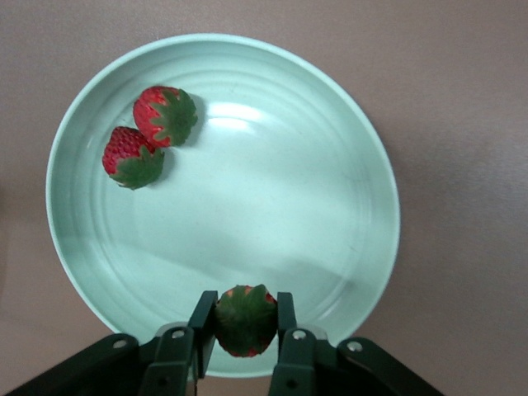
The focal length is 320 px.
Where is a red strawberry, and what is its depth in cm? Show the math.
Position in the image: (133, 161)
Edge pixels: (109, 141), (154, 179)
Span in the image = √((154 − 109)² + (179 − 141)²) = 59 px
Physical span ≈ 3.1 cm
Depth = focal length × physical span / span in the image = 320 × 3.1 / 59 = 16.8 cm
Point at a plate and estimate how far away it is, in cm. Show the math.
Position in the image: (275, 197)
Edge pixels: (46, 186), (396, 189)
Span in the image = √((396 − 46)² + (189 − 186)²) = 350 px
Physical span ≈ 19.0 cm
Depth = focal length × physical span / span in the image = 320 × 19.0 / 350 = 17.4 cm
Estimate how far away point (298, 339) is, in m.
0.12
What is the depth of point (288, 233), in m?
0.20
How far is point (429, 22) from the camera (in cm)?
16.0
